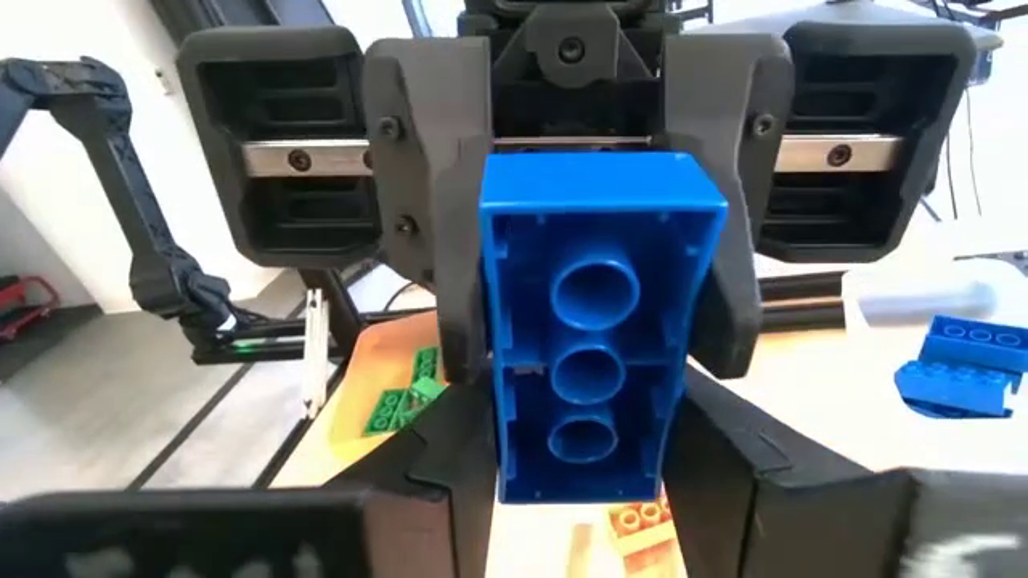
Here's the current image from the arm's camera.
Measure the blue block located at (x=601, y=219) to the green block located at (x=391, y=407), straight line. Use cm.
My estimate is 51 cm.
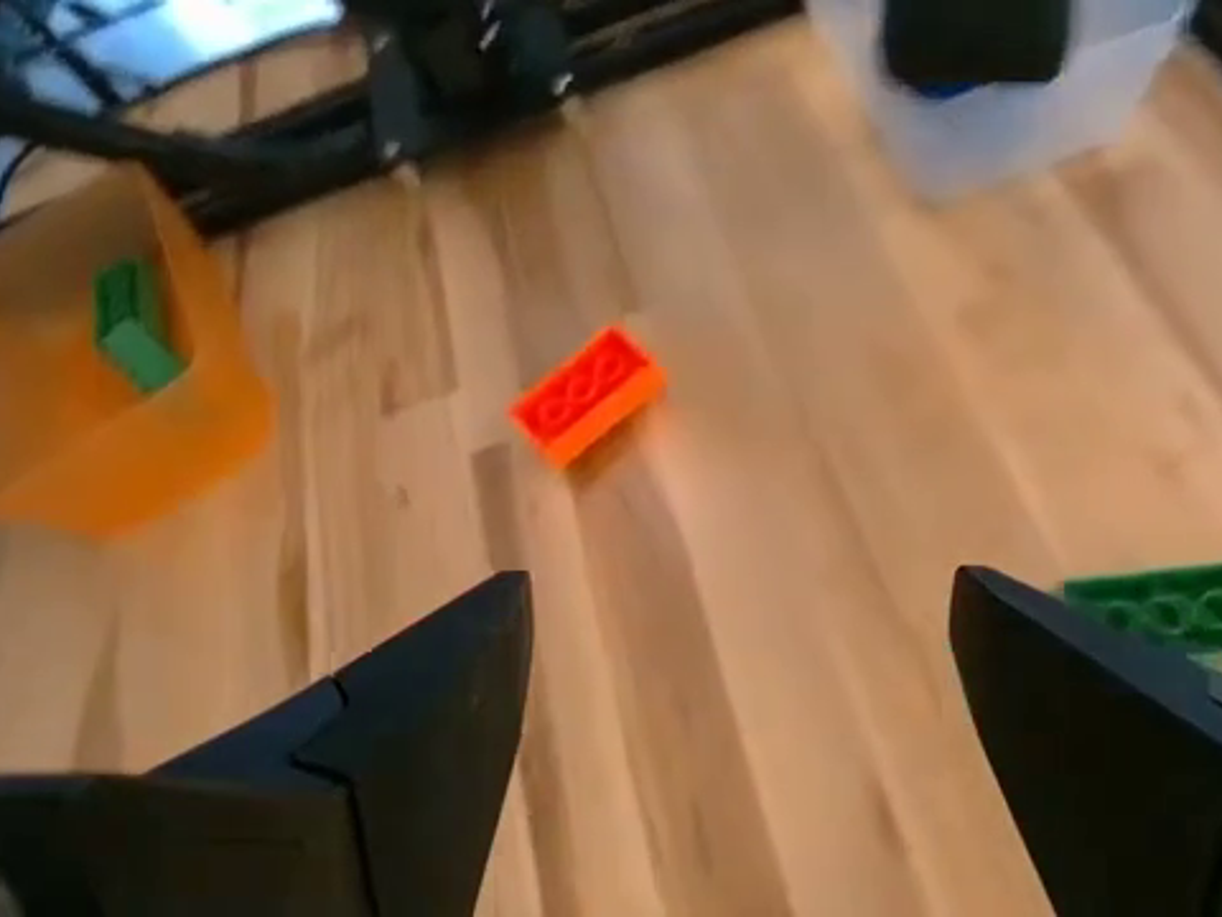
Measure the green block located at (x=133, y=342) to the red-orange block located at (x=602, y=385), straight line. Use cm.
My estimate is 27 cm.
